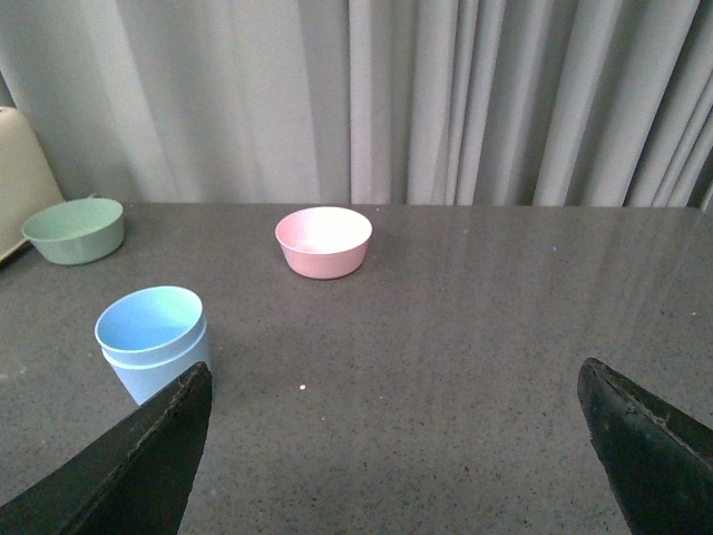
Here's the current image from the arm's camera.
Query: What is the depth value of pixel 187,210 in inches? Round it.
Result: 29 inches
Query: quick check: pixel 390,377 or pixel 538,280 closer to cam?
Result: pixel 390,377
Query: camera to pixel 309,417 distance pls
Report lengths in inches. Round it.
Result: 15 inches
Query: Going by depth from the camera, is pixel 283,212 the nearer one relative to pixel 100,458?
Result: no
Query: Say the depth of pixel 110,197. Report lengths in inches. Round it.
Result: 31 inches
